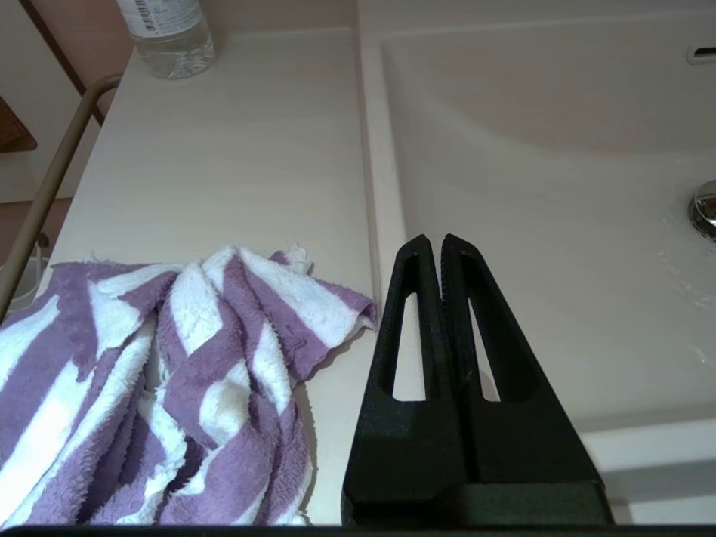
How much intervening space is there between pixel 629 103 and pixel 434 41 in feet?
0.592

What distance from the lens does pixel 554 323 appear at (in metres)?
0.332

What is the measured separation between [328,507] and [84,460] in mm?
105

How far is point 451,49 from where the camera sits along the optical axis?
40.3 cm

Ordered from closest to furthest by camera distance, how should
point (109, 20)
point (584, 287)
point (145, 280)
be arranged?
point (145, 280) → point (584, 287) → point (109, 20)

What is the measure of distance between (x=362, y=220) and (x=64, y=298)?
0.181m

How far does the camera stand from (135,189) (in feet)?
1.248

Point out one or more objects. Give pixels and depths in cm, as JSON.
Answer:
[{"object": "counter", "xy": [234, 147], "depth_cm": 40.3}, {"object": "purple-and-white striped towel", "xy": [158, 374], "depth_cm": 25.1}, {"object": "sink basin", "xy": [588, 297], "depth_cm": 34.4}]

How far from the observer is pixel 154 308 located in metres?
0.263

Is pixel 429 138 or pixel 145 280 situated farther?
pixel 429 138

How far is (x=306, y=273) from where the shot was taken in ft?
1.036

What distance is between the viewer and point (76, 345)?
25.9cm

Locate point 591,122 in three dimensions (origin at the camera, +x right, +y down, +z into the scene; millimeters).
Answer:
(208, -130, 424)

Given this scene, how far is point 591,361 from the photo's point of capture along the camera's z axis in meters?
0.314

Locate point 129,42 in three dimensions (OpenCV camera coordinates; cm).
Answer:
(-22.5, -22.3, 50.4)

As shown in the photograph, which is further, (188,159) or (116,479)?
(188,159)

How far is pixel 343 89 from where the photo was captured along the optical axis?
43.8 cm

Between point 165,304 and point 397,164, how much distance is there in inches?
5.74
